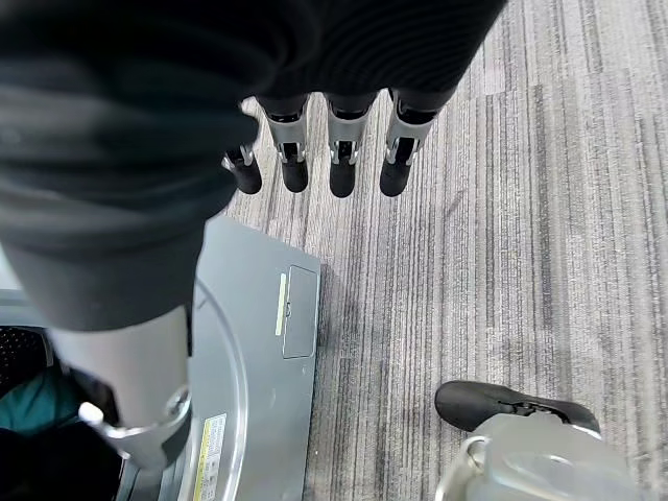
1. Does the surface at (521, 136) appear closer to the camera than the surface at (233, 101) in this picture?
No
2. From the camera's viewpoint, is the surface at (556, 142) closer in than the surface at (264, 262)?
No
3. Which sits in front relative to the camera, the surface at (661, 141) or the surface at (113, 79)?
The surface at (113, 79)
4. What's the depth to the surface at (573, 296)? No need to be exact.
18 in
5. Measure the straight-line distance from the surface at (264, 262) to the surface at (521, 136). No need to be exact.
17 in
